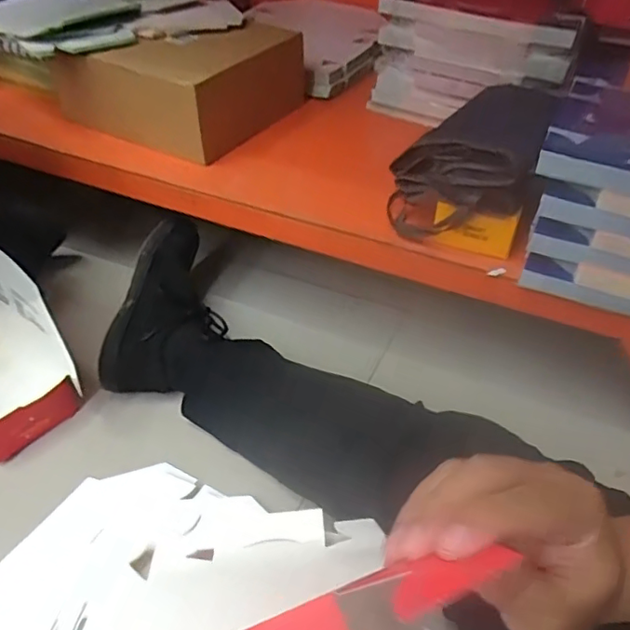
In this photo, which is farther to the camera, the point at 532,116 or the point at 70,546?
the point at 532,116

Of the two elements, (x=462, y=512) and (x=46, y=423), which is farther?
(x=46, y=423)

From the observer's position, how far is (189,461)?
669 millimetres

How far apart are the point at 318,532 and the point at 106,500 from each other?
0.252 meters

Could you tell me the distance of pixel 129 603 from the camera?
0.472m

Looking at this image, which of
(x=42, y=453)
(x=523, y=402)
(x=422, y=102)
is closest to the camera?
(x=42, y=453)

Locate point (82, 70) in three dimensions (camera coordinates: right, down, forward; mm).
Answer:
(-301, -311, 819)

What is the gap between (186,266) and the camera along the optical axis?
83.2 centimetres

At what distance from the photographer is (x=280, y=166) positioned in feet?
2.552

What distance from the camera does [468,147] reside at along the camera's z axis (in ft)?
1.974

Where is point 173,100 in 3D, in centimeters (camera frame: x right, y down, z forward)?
(-17.0, -25.4, 75.3)

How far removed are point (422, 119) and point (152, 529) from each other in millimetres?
715

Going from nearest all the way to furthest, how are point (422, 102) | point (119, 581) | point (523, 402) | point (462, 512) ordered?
1. point (462, 512)
2. point (119, 581)
3. point (523, 402)
4. point (422, 102)

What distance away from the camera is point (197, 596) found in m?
0.474

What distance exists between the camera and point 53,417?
26.86 inches

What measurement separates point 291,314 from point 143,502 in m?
0.365

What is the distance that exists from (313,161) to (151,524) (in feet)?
1.653

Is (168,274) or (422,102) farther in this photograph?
(422,102)

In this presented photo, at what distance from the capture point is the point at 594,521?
21.4cm

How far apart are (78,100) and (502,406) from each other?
0.716 metres

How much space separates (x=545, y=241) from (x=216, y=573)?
465 millimetres

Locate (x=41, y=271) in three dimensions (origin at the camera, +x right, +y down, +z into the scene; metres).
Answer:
(-0.426, -0.059, 0.930)

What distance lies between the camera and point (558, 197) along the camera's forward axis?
1.814ft
